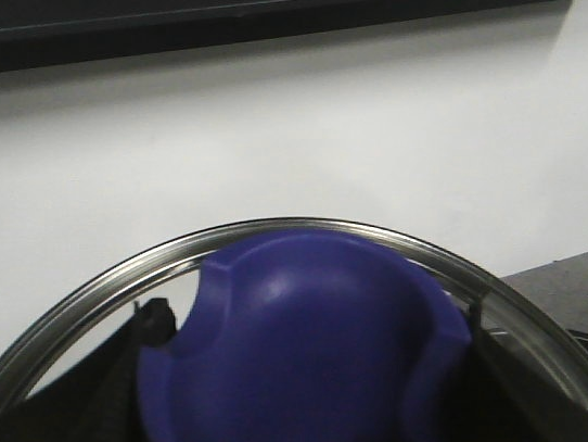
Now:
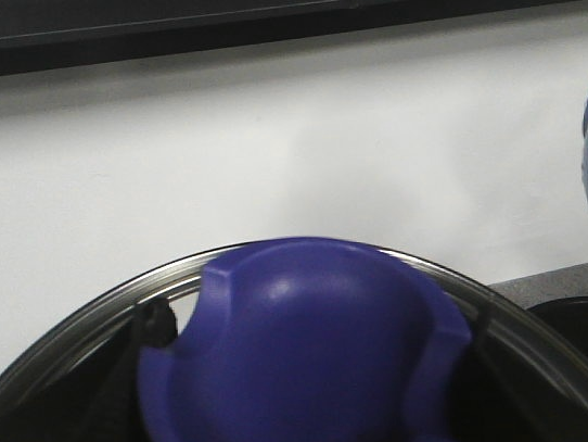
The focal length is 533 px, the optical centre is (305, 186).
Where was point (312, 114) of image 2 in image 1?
[201, 134]
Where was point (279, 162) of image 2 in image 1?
[165, 188]
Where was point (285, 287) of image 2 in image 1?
moved
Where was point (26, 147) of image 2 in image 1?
out of view
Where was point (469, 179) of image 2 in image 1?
[378, 198]
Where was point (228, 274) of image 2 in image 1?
moved
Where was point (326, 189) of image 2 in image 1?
[222, 216]
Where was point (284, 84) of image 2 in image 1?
[165, 101]
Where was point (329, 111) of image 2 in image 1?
[220, 130]
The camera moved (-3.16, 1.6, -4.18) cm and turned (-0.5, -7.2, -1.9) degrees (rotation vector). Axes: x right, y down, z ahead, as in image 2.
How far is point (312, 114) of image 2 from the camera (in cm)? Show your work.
In image 1: (201, 134)
Lens distortion: small
Without the rotation = (201, 134) rotated by (0.5, 7.2, 1.9) degrees = (271, 128)
Shift in x = 271 − 312 = -41 px
Pixels from centre = 271 − 305 = -34 px
Depth = (focal length × move right − pixels from centre × move ahead) / shift = (533 × (-3.16) − (-34) × (-4.18)) / (-41) = (-1684.28 − 142.12) / (-41) = -1826.4 / (-41) = 44.5 cm
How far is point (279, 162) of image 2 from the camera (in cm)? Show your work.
In image 1: (165, 188)
Lens distortion: small
Without the rotation = (165, 188) rotated by (0.5, 7.2, 1.9) degrees = (235, 180)
Shift in x = 235 − 279 = -44 px
Pixels from centre = 235 − 305 = -70 px
Depth = (focal length × move right − pixels from centre × move ahead) / shift = (533 × (-3.16) − (-70) × (-4.18)) / (-44) = (-1684.28 − 292.6) / (-44) = -1976.88 / (-44) = 44.9 cm
